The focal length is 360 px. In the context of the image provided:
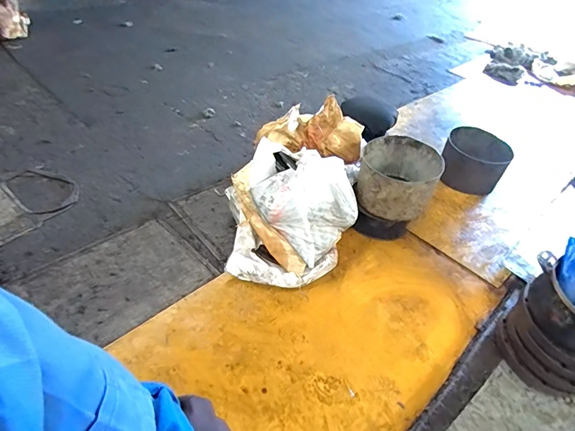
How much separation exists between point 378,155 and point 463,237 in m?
0.47

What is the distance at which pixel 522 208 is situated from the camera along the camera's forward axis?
163.6 centimetres

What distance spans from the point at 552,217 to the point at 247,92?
1731mm

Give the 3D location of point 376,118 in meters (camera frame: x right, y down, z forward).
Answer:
(0.399, -0.437, 1.640)

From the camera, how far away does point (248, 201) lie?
4.162ft

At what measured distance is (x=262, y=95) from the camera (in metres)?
2.25

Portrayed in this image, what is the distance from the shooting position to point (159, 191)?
1.48 meters

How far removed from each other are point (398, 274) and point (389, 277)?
0.04 m

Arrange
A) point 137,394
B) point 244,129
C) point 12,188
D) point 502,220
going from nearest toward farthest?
point 137,394
point 12,188
point 502,220
point 244,129

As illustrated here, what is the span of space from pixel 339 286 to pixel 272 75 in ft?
5.61

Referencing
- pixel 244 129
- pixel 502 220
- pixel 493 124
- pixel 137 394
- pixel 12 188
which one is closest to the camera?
pixel 137 394

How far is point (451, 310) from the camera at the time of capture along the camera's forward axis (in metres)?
1.20

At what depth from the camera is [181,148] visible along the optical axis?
170.6cm

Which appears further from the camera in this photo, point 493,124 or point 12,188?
point 493,124

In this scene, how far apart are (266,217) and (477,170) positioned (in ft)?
3.30

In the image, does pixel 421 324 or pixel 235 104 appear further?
pixel 235 104

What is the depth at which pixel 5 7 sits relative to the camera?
193.9 cm

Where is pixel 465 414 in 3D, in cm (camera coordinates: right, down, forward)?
(45.6, 50.8, 93.2)

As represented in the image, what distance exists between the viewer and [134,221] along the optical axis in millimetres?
1332

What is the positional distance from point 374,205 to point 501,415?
717 millimetres

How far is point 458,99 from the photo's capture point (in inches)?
95.73

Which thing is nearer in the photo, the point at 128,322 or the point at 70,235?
the point at 128,322

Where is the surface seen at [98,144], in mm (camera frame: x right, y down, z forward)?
(-842, -315, 1627)
